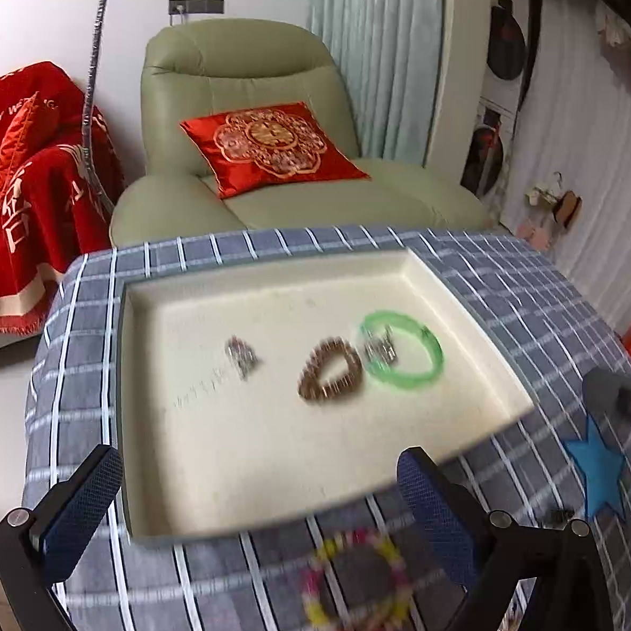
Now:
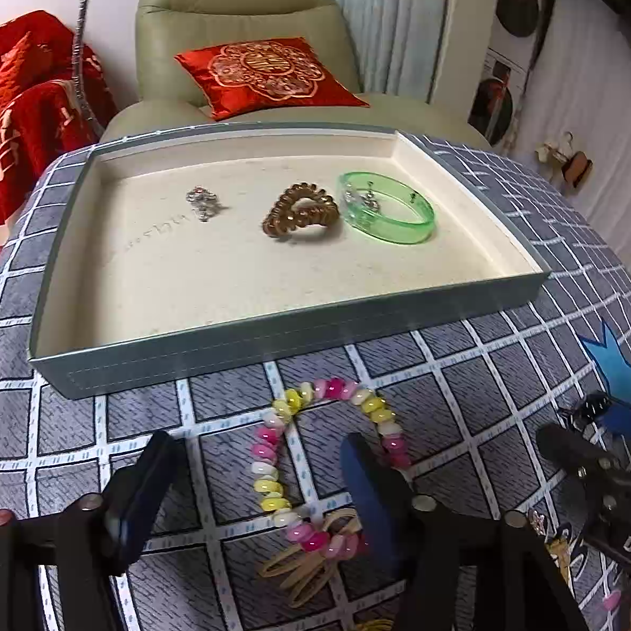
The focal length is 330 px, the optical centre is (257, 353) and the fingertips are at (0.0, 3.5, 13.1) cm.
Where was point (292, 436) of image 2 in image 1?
[330, 575]
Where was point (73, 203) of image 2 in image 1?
[120, 360]
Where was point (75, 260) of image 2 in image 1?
[132, 421]
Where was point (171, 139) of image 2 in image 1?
[200, 273]
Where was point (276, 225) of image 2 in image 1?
[311, 392]
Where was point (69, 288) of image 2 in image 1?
[133, 454]
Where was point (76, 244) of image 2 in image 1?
[128, 400]
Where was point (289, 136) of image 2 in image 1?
[310, 266]
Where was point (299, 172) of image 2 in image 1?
[322, 310]
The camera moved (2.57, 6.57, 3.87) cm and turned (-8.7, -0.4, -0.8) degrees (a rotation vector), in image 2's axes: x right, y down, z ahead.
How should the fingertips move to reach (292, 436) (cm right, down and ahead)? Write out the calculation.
Match in image 1: (330, 575)
Lens distortion: too large to triangulate
Depth by eye: about 12.7 cm
Right of the camera = (x - centre x) * depth / focal length = (292 - 257) * 12.7 / 330 = 1.3 cm
Down from the camera = (y - centre y) * depth / focal length = (436 - 353) * 12.7 / 330 = 3.2 cm
Offset = (right, down, depth) - fingertips = (1.3, 3.2, 12.7) - (0.0, 3.5, 13.1) = (1.3, -0.3, -0.4) cm
Between the fingers? yes
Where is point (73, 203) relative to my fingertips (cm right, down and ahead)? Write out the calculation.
Match in image 1: (120, 360)
Lens distortion: too large to triangulate
Depth by eye: about 17.0 cm
Right of the camera: about -11.8 cm
Down from the camera: about -9.5 cm
Offset = (right, down, depth) - fingertips = (-11.8, -9.5, 17.0) - (0.0, 3.5, 13.1) = (-11.8, -13.0, 3.9) cm
Between the fingers? no
